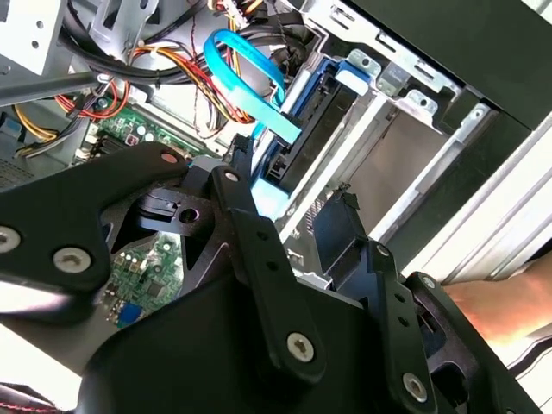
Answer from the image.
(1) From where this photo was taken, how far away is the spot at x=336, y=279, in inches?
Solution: About 4.9 inches.
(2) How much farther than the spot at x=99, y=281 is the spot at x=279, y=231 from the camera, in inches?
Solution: 6.1 inches more distance.
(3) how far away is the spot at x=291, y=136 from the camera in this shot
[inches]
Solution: The camera is 6.1 inches from the spot at x=291, y=136.
